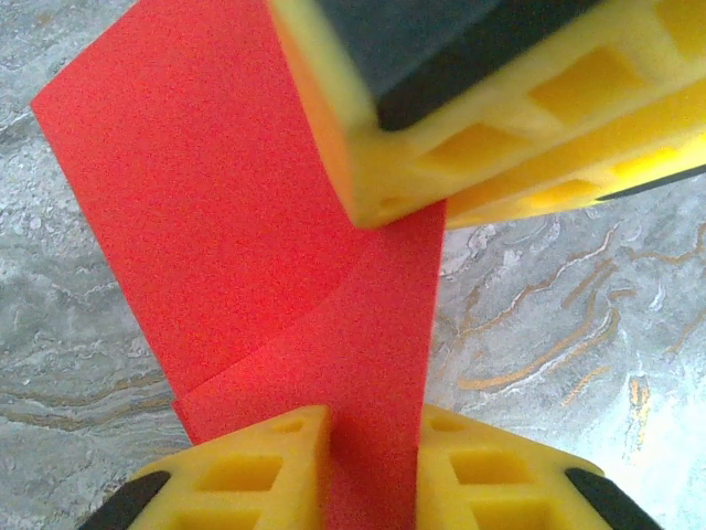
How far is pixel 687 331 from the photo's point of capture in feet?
0.413

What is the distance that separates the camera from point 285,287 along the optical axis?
5.00 inches

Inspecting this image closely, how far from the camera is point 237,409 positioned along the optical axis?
0.388 ft

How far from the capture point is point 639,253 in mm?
133

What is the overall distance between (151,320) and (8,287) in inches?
1.95

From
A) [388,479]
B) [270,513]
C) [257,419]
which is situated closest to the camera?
[270,513]

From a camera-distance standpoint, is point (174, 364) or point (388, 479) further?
point (174, 364)

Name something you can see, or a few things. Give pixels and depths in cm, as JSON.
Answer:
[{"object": "paper", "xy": [254, 221], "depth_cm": 13.4}]

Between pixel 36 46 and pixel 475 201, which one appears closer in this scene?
pixel 475 201

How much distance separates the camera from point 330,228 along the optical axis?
128mm

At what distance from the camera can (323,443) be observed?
0.263ft

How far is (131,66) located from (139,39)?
12mm

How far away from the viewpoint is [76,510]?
0.117 m

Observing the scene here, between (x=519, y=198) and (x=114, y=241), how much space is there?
0.127 m

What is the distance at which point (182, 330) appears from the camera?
129 millimetres

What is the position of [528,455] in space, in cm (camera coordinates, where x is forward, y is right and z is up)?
(6.7, 2.6, -2.9)

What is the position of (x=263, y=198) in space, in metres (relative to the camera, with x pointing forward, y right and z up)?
(0.135, -0.030, 0.021)
